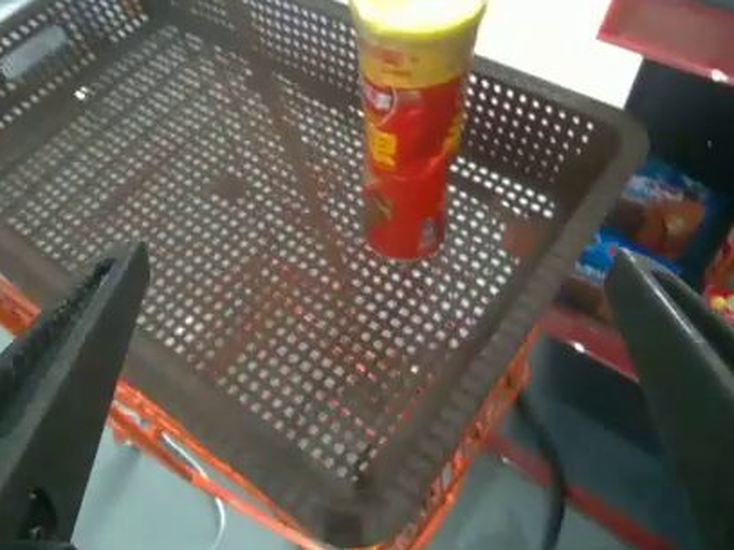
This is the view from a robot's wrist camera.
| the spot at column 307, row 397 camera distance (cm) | 42.4 |
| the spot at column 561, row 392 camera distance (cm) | 109.7 |
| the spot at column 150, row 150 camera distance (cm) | 54.1 |
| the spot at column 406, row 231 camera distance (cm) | 44.7 |
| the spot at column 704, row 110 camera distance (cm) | 66.7 |
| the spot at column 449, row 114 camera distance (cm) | 35.5 |
